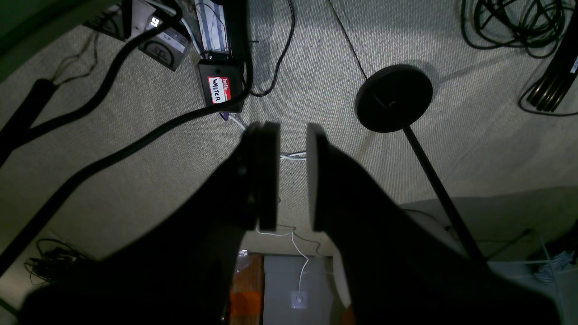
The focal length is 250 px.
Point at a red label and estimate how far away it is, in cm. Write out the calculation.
Position in the image: (219, 88)
Endpoints: (217, 76), (223, 102)
Size in the image = √((223 − 217)² + (102 − 76)²) = 27 px
Actual size ≈ 6.4 cm
Depth = focal length × actual size ÷ size in the image = 250 × 6.4 ÷ 27 = 59.3 cm
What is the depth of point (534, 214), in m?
1.193
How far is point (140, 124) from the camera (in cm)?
78.6
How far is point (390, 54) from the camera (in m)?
0.647
